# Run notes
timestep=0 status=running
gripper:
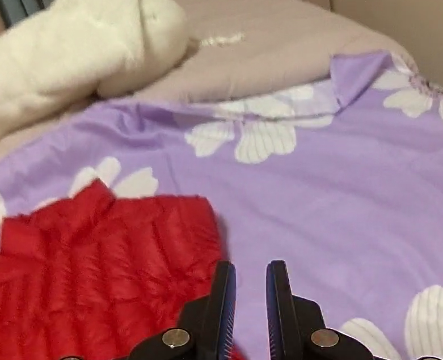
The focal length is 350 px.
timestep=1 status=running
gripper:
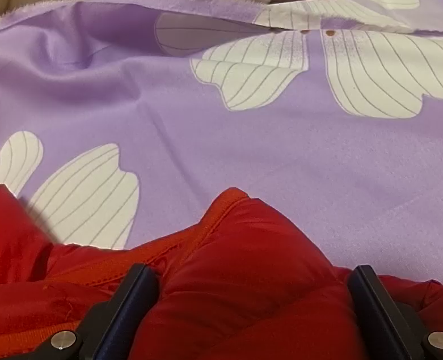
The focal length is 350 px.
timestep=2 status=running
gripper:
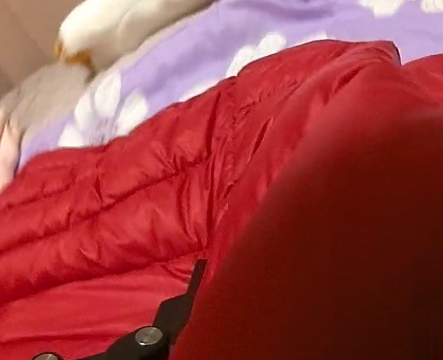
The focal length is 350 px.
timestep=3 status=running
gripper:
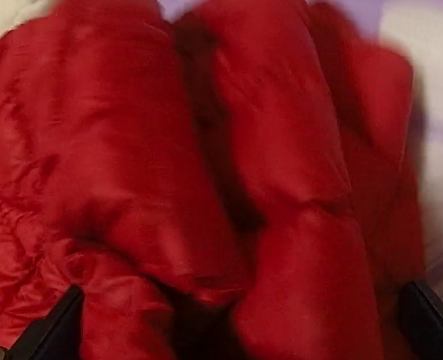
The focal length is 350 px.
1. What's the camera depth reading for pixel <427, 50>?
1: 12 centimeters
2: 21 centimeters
1
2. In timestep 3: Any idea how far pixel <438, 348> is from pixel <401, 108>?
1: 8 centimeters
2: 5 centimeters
1
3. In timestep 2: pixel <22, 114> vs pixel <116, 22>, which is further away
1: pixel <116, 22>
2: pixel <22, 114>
2
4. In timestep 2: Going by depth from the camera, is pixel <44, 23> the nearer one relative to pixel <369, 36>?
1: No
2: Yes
1
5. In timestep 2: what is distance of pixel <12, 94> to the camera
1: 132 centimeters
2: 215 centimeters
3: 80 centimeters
1
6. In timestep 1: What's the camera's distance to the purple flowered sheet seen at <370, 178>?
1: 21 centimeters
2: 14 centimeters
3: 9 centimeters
2
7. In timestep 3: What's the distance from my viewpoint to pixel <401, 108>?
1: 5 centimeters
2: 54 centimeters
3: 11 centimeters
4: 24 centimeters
3
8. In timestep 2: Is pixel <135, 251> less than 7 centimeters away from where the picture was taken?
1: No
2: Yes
1
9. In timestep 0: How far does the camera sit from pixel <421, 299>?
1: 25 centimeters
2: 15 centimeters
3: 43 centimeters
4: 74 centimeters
1
